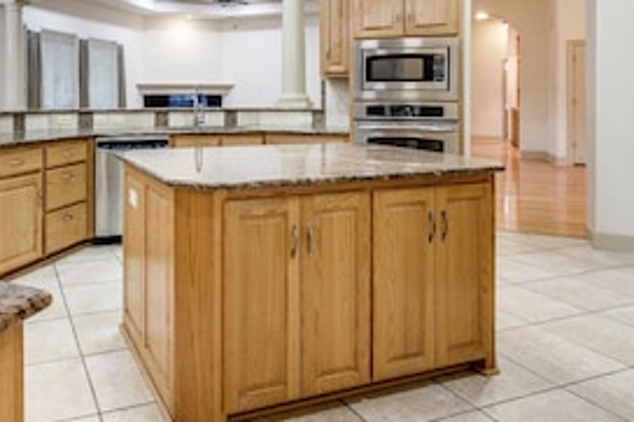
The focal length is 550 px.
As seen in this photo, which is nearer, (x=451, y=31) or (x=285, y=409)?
(x=285, y=409)

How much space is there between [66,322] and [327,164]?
1.58 m

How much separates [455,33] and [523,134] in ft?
18.3

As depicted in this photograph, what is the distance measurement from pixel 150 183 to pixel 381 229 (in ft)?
3.03

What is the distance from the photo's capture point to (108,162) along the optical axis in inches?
157

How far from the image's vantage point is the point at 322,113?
4.92 metres

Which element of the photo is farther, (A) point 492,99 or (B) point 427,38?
(A) point 492,99

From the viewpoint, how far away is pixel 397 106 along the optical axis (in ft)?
14.2

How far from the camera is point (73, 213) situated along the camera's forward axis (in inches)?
152

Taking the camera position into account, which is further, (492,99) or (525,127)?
(492,99)

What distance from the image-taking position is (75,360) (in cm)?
246

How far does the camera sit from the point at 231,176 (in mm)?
2030

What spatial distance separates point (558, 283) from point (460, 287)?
1.63 metres

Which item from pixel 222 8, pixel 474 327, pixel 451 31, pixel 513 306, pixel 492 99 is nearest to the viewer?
pixel 474 327

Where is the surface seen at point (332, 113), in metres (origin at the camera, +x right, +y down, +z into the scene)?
(0.09, -0.89, 4.98)

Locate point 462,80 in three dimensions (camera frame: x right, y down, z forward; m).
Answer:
(0.99, -0.98, 4.21)

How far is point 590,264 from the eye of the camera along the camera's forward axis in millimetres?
4352

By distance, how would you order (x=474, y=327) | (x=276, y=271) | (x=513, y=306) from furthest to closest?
(x=513, y=306) > (x=474, y=327) > (x=276, y=271)

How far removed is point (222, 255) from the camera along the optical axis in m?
1.95

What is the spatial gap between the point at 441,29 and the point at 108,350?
3.17m

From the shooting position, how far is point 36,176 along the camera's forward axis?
339 cm

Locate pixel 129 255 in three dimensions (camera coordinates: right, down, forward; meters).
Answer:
(-0.91, 0.21, 2.58)

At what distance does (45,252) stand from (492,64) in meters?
10.4
